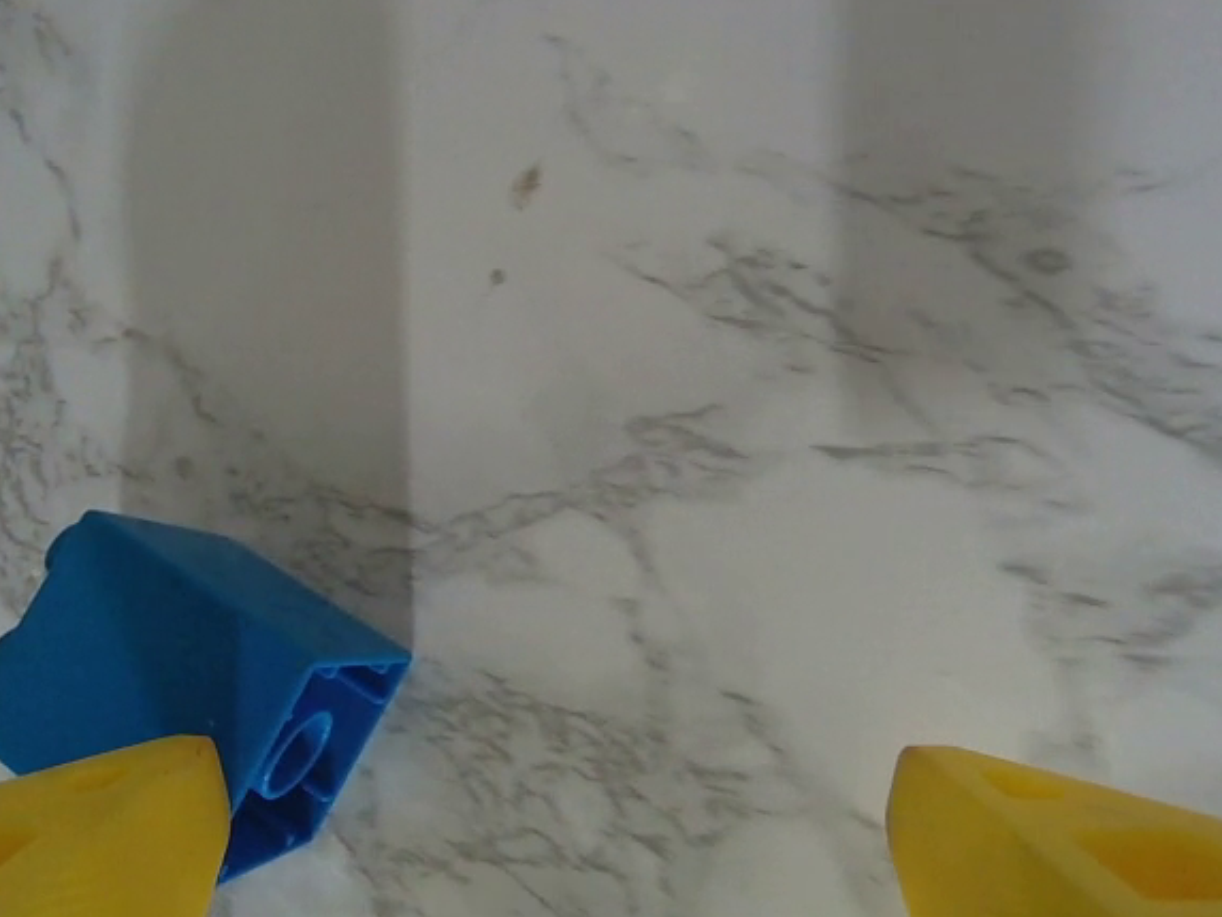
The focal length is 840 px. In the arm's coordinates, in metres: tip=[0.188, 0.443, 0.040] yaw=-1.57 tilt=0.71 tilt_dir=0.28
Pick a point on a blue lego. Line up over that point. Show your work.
Blue lego: pixel (156, 632)
Going straight down, the gripper lands at: (598, 764)
Error right in the picture ≈ -0.048 m
Error up in the picture ≈ 0.016 m
Picture right, in the arm's axes = (cos(yaw), sin(yaw)) = (cos(-1.57), sin(-1.57)) = (0.001, -1.000)
Picture up, in the arm's axes = (-sin(yaw), cos(yaw)) = (1.000, 0.001)
Move = error right · picture right + error up · picture up = -0.048 · (0.001, -1.000) + 0.016 · (1.000, 0.001) = (0.016, 0.048) m
New position = tip + move = (0.188, 0.443) + (0.016, 0.048) = (0.204, 0.491) m
Distance to move = √(0.016² + 0.048²) = 0.051 m
Already lined up (within 0.02 m)? 0.051 ≥ 0.02, so no
